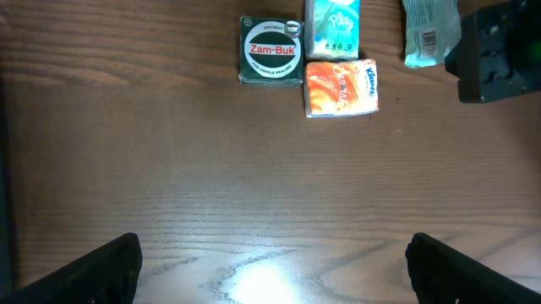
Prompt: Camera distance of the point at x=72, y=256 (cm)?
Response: 27.4 centimetres

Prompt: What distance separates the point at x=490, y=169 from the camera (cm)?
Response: 33.1 centimetres

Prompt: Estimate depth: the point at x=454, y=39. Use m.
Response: 0.275 metres

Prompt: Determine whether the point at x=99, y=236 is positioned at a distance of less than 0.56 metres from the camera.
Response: yes

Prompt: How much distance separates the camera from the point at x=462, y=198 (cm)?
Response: 32.7 centimetres

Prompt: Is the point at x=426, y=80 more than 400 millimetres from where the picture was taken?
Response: no

